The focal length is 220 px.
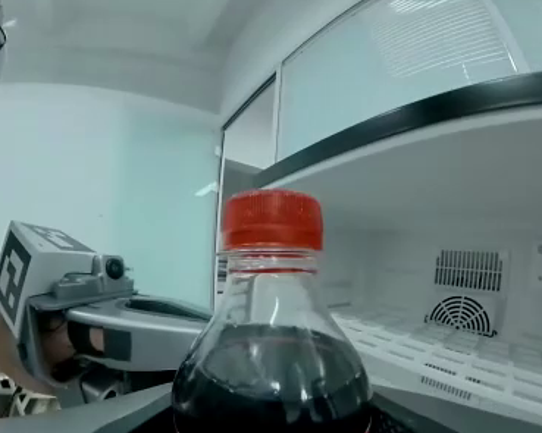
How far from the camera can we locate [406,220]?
29.8 cm

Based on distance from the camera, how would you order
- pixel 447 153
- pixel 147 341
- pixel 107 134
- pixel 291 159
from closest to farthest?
pixel 147 341
pixel 447 153
pixel 291 159
pixel 107 134

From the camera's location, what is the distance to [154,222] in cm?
170.7

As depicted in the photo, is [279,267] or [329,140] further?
[329,140]

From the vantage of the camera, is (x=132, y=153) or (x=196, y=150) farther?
(x=196, y=150)

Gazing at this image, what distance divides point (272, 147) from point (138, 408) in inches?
52.42

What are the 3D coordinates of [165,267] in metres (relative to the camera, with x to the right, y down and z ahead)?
(-0.870, 0.391, 1.681)

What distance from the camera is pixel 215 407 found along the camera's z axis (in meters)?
0.053

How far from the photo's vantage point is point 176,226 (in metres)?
1.778

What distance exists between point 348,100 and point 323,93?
17.9 cm

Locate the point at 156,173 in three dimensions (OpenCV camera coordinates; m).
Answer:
(-0.943, -0.384, 1.777)

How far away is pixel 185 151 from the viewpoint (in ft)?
6.280

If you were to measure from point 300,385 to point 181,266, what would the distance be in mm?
1875

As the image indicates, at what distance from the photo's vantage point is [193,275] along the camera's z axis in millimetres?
1766

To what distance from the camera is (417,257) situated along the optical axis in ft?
0.933

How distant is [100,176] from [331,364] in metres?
2.090

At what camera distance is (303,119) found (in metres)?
1.118
